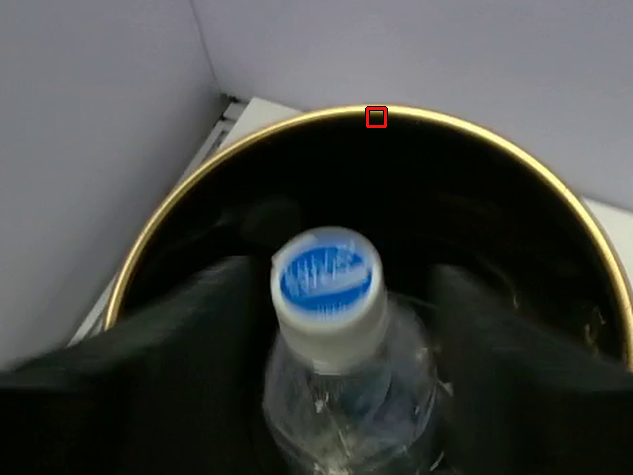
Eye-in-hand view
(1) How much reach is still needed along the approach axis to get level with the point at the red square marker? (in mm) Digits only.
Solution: 125
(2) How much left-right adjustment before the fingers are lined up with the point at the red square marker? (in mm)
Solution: right 12
